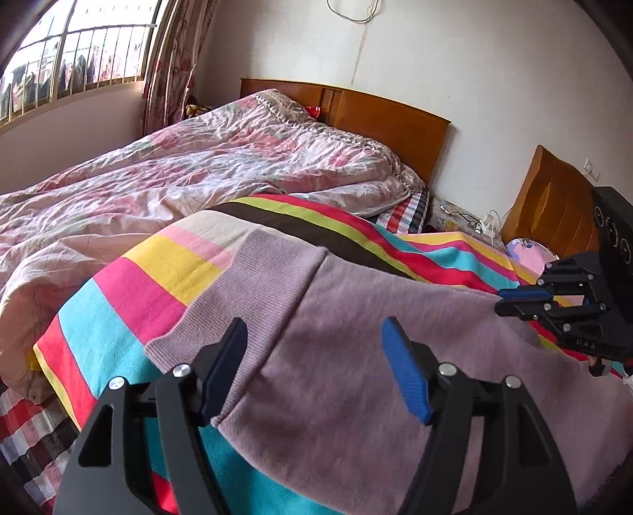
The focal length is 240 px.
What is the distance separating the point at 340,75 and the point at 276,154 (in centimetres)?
78.8

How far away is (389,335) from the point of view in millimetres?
108

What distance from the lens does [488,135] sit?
3.470 feet

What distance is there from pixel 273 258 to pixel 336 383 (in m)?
0.099

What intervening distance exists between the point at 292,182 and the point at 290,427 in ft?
2.281

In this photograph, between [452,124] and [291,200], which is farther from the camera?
[452,124]

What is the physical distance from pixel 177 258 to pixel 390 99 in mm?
1540

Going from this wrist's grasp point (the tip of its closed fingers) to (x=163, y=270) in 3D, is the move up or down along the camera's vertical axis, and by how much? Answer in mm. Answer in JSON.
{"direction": "up", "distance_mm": 26}

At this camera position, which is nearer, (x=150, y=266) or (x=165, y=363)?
(x=165, y=363)

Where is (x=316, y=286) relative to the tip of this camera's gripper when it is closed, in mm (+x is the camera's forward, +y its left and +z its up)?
(35, -1, 17)

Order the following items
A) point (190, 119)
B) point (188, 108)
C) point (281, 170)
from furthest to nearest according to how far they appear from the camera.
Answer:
point (188, 108) → point (190, 119) → point (281, 170)

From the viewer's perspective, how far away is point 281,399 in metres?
0.115

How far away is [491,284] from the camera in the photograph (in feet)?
1.033

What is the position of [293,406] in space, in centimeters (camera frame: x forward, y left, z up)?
(11.4, 1.2, -7.9)

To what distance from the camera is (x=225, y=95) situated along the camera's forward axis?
159.5 cm

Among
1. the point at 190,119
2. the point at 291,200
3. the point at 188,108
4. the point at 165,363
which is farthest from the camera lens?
the point at 188,108

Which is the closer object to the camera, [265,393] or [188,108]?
[265,393]

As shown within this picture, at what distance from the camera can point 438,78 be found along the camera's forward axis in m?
1.013

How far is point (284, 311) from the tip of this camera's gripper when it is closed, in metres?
0.026

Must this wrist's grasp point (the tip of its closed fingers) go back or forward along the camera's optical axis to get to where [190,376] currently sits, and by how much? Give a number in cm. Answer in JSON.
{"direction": "back", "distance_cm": 6.2}

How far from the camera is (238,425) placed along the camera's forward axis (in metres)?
0.097

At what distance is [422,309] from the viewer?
16.2cm

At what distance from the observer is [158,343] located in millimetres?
117

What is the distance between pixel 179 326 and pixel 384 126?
1.522 metres

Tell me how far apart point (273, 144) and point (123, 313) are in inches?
48.01

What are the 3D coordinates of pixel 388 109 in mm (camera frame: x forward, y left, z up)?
(1220, -438, 905)

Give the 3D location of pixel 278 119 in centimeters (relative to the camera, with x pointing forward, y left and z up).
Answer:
(123.8, 21.6, 81.8)
